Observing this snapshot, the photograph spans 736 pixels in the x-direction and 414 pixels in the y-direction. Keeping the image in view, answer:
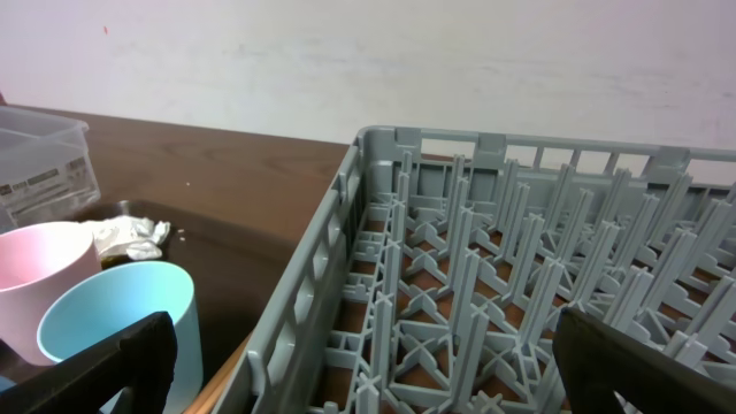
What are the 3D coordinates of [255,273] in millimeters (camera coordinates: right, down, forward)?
(-104, 65, 357)

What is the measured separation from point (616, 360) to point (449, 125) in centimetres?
54.5

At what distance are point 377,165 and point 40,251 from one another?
0.320m

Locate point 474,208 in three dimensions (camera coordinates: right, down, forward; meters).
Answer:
(0.130, 0.004, 0.442)

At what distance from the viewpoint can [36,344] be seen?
9.83 inches

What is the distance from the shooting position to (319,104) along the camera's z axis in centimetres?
62.9

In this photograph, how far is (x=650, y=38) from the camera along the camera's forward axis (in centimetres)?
46.6

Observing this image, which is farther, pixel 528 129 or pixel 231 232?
pixel 528 129

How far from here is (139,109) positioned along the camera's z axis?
740mm

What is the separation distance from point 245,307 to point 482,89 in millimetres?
441

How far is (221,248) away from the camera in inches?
15.30

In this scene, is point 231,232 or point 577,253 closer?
point 577,253

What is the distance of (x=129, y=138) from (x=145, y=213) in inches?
11.98

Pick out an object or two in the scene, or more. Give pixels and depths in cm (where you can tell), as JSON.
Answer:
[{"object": "light-blue cup", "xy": [116, 311], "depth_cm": 23.9}, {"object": "rack wall", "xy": [316, 289], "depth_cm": 25.6}, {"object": "pink cup", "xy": [40, 276]}]

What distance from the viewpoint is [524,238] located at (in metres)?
0.295

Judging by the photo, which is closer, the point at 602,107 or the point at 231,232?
the point at 231,232

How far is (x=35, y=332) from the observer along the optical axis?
0.794 feet

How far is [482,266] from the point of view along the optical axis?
0.344 metres
